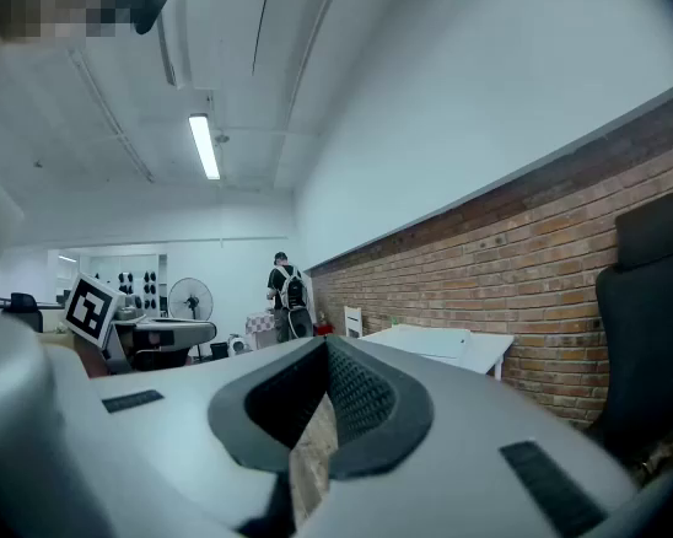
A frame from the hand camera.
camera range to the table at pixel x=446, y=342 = 0.83 meters
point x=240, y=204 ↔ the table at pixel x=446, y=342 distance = 3.69 meters
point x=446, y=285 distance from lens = 1.02 meters
